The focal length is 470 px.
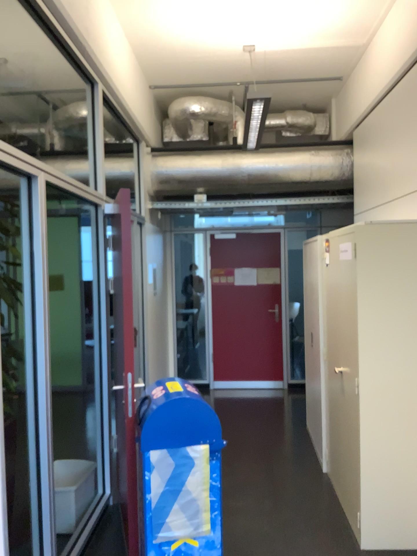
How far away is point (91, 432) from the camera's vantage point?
10.6 feet

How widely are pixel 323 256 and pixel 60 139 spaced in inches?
101

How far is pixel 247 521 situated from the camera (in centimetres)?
303

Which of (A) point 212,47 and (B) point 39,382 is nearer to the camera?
(B) point 39,382

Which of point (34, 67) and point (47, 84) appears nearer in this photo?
point (34, 67)

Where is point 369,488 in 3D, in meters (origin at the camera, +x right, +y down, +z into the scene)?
(0.93, 1.25, 2.69)

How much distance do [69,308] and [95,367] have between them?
0.45 m

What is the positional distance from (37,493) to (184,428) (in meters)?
0.81

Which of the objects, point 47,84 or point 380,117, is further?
point 380,117

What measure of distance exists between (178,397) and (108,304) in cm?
133

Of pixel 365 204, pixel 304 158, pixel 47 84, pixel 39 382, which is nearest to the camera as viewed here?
pixel 39 382

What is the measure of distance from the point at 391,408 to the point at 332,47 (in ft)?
10.0

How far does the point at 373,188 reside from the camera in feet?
13.0

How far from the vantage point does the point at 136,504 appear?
84.1 inches

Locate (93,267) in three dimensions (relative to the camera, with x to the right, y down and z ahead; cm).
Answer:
(-80, -3, 326)

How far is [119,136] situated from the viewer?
4508mm

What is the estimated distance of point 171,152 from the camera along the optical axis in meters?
4.94

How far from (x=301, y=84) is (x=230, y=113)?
0.84 metres

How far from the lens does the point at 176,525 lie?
213 cm

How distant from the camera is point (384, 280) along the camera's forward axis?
8.72ft

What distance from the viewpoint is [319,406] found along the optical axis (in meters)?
3.88

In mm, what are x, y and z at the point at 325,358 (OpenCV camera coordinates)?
(940, 688, 3715)

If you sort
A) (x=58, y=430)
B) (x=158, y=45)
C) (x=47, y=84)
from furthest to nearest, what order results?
1. (x=158, y=45)
2. (x=47, y=84)
3. (x=58, y=430)
